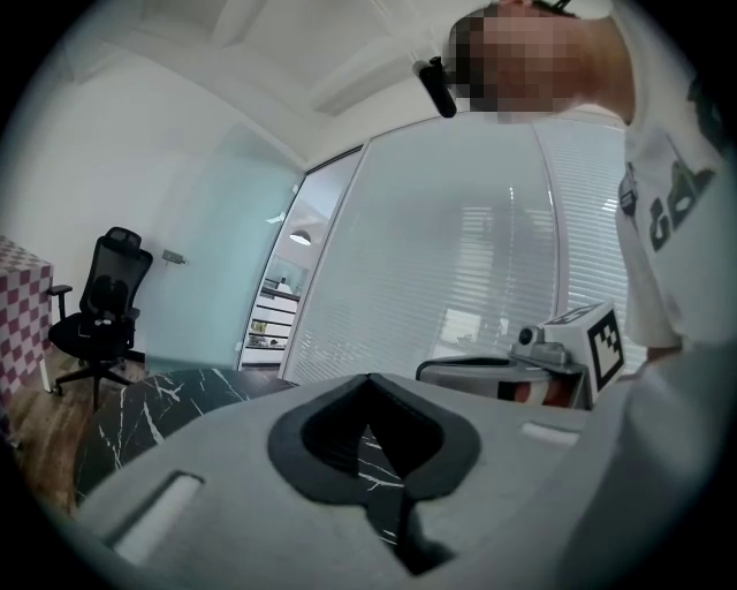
**Question:** Say whether the surface at <351, 309> is located less than 40 cm from the camera that shot this. (Y/N)
**Answer:** N

**Question:** Range to the surface at <303, 348>, in cm?
**Answer:** 95.2 cm

**Question:** Depth reading at the surface at <243, 151>, in cm?
**Answer:** 120.4 cm

**Question:** How distant is the surface at <351, 309> from the surface at <316, 261>, in cm?
**Answer:** 44.1 cm

**Question:** the depth at the surface at <310, 281>, in cm?
**Answer:** 103.6 cm

